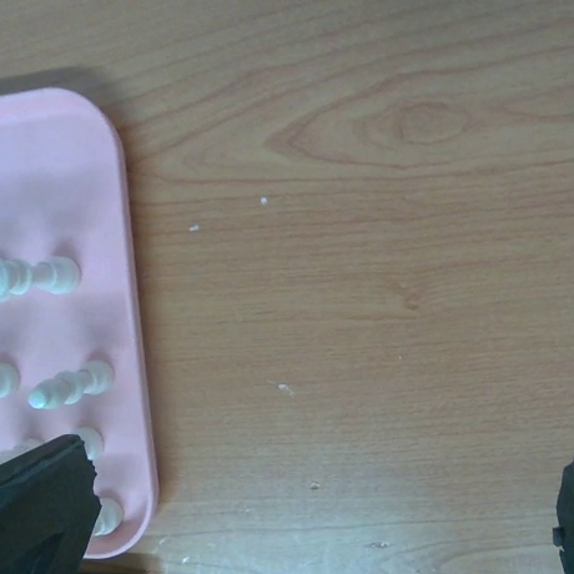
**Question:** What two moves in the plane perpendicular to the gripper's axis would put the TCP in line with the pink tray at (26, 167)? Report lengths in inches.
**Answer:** It's 5.9 inches to the left and 1.0 inches up in the gripper's frame.

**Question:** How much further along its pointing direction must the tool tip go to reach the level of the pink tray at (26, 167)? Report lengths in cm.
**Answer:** It's 16.9 centimeters.

